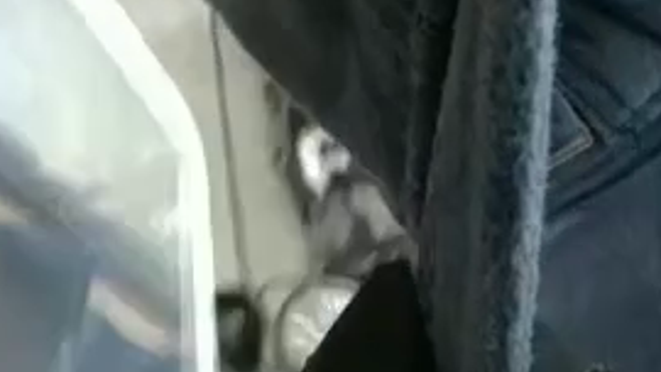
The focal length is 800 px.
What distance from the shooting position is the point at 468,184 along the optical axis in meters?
0.076

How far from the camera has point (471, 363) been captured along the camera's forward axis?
0.244ft

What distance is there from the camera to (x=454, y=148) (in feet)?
0.259

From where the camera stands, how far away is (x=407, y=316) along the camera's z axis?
0.286 ft

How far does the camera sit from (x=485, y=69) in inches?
2.84

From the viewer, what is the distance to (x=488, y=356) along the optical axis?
7.6 centimetres
